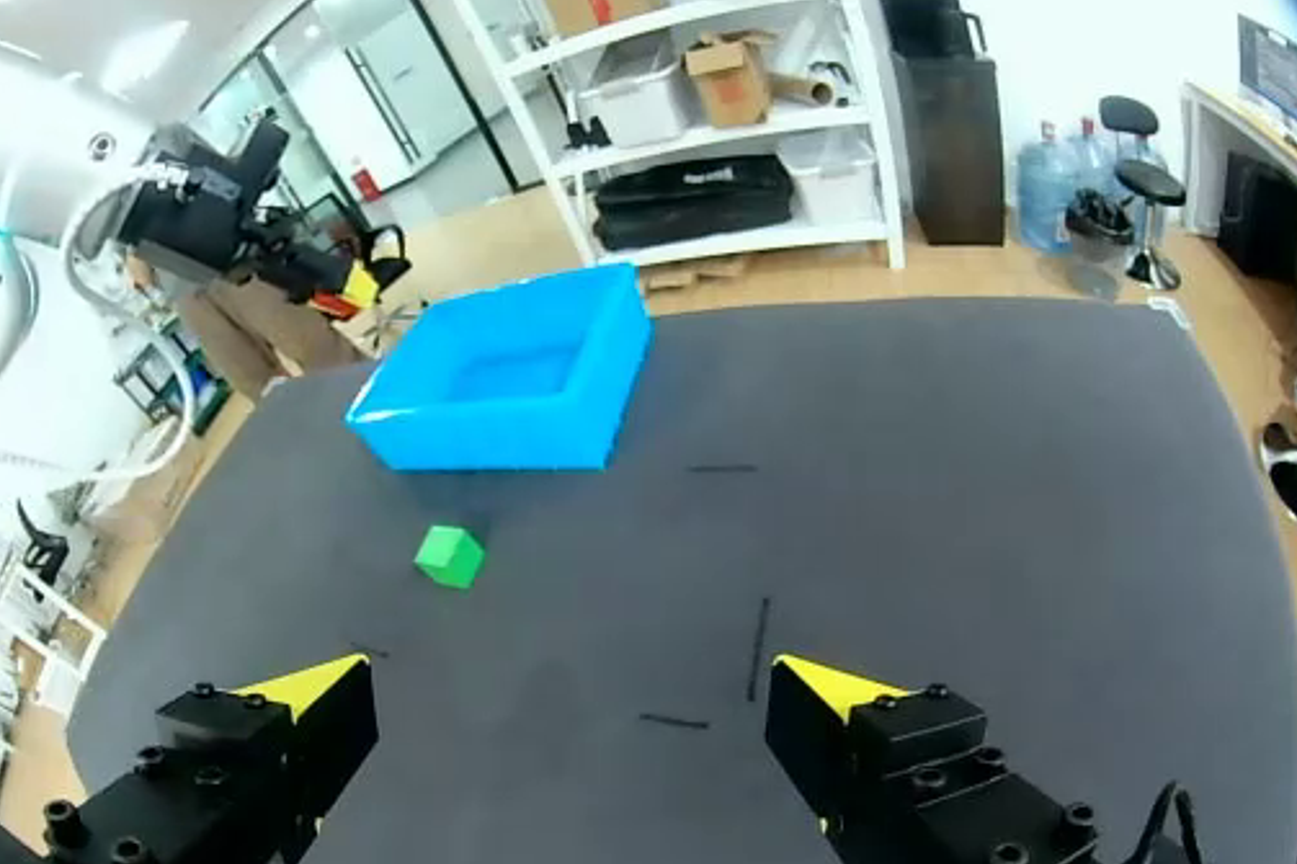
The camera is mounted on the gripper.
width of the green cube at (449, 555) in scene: 42 millimeters
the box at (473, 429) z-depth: 385 millimeters
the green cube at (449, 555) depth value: 348 millimeters
